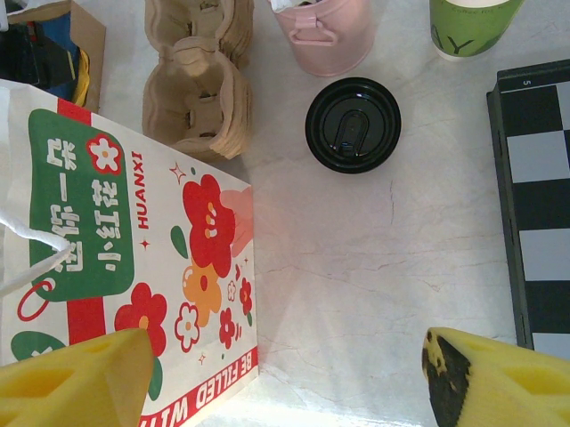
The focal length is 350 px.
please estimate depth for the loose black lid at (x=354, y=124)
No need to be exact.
35 cm
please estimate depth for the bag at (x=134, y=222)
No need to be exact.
21 cm
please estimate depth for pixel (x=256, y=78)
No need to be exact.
42 cm
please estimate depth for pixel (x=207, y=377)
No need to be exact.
27 cm
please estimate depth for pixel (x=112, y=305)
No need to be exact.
18 cm
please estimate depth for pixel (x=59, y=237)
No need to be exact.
12 cm
